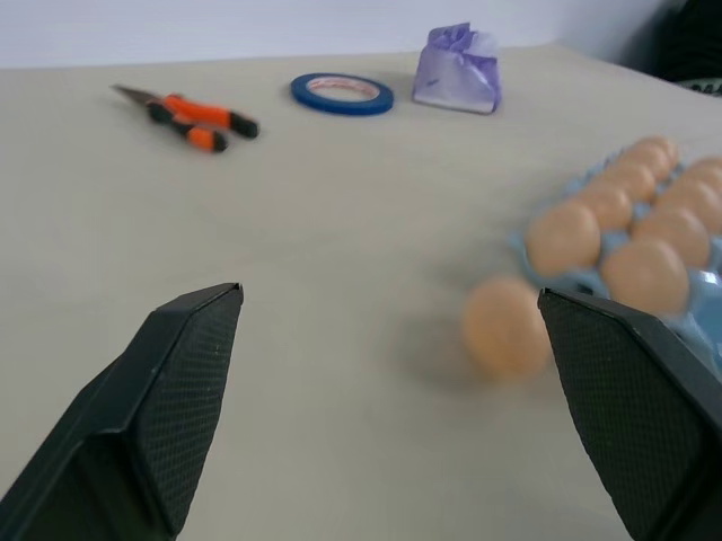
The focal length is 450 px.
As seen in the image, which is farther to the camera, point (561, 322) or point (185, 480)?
point (561, 322)

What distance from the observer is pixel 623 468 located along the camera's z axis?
7.1 cm

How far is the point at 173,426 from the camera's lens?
0.066m

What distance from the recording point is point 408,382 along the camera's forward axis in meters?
0.186

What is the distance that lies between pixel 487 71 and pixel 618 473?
486 millimetres

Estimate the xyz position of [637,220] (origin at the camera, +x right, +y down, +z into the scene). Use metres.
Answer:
(0.158, -0.029, 0.248)

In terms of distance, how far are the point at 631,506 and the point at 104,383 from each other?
0.082m

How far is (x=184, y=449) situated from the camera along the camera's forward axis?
7.0 centimetres

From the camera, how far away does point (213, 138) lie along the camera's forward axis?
33.9 cm

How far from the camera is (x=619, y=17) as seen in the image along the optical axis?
867mm

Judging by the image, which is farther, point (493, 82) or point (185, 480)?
point (493, 82)

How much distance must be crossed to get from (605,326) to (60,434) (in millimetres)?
85

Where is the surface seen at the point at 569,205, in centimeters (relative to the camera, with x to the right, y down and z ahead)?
(11.4, -3.6, 24.0)

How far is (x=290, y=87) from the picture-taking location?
18.70 inches

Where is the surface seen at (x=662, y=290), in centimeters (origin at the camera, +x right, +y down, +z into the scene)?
(14.1, 0.9, 20.3)

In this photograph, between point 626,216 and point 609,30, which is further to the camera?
point 609,30

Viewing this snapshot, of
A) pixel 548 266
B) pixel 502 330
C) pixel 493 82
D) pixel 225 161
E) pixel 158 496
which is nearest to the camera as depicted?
pixel 158 496

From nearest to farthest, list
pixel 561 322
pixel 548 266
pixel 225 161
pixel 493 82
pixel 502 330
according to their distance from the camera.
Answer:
pixel 561 322 → pixel 502 330 → pixel 548 266 → pixel 225 161 → pixel 493 82

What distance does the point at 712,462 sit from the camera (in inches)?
2.19

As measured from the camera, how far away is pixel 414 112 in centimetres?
47.4

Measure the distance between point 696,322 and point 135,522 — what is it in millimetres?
244

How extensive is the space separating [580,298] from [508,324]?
9.6 centimetres

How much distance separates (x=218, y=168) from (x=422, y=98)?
27.9 centimetres
